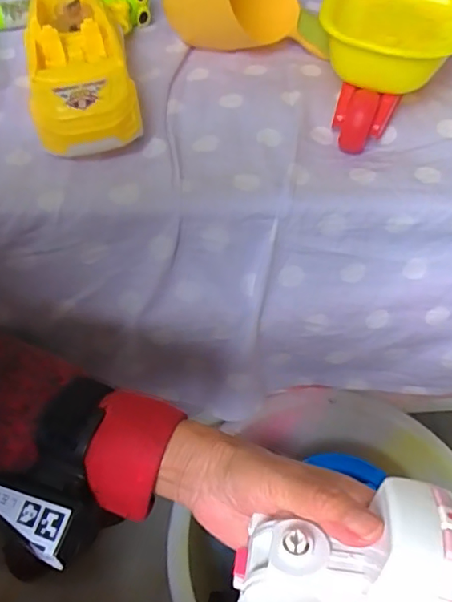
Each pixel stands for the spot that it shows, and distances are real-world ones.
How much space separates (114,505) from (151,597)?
0.489 meters

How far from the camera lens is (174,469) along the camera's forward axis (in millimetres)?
299

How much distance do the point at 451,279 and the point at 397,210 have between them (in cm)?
9.7

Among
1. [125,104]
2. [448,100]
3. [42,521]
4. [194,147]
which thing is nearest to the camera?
[42,521]

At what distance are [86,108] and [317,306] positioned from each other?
0.256m

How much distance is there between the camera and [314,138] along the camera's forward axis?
471mm

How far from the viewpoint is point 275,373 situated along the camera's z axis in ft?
1.747

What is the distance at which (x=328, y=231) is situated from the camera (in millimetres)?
443

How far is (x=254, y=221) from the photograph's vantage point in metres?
0.430

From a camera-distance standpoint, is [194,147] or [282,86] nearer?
[194,147]

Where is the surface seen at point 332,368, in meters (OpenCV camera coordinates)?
(0.110, 0.070, 0.548)

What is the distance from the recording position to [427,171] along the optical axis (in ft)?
1.519

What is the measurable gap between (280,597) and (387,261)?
0.322 meters

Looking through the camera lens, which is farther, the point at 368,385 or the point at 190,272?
the point at 368,385

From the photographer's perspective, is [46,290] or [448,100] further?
[448,100]

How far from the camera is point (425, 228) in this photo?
1.489ft

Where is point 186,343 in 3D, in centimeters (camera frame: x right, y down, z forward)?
(-3.7, 4.0, 49.1)

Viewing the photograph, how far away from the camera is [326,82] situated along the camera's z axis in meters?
0.526

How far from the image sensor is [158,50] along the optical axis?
0.535m

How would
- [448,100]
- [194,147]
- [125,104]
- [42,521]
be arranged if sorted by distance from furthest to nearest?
[448,100] > [194,147] > [125,104] > [42,521]

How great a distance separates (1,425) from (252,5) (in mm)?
442

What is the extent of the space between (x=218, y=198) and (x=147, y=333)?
140 millimetres

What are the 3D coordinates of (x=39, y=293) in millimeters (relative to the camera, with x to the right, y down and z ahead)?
(-155, -6, 436)
